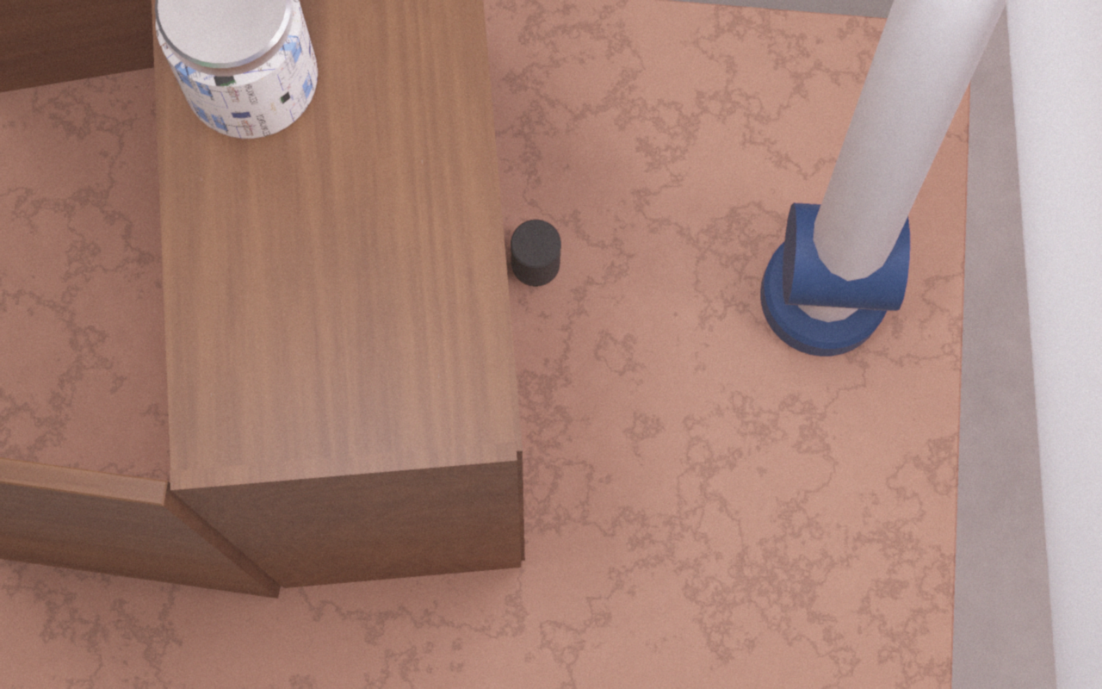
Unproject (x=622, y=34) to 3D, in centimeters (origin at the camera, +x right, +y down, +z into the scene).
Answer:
(6.1, -26.6, 159.6)

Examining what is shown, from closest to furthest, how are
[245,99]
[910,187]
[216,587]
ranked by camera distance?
[245,99]
[910,187]
[216,587]

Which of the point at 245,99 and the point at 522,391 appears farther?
the point at 522,391

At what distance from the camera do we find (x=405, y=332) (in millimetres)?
1036

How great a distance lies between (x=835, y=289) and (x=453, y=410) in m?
0.468

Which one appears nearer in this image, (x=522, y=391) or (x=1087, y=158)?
(x=1087, y=158)

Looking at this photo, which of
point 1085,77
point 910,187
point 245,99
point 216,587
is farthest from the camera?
point 216,587

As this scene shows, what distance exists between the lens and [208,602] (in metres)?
1.476

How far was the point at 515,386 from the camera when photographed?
1.029 metres

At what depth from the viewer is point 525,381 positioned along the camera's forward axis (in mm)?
1522

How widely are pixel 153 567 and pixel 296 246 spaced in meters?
0.419

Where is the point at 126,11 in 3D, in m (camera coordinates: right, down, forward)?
(-0.336, -0.264, 1.469)

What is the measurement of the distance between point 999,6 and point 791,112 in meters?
0.534

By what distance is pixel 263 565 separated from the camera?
52.69 inches

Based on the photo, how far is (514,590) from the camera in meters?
1.481

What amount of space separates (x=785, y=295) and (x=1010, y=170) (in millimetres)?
1164

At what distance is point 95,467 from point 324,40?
1.833 feet

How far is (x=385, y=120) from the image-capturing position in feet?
3.496

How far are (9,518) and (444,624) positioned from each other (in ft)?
1.332

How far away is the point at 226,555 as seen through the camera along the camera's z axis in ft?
4.014

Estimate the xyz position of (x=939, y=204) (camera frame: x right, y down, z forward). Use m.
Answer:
(0.327, -0.118, 1.562)

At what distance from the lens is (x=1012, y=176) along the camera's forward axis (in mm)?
2495
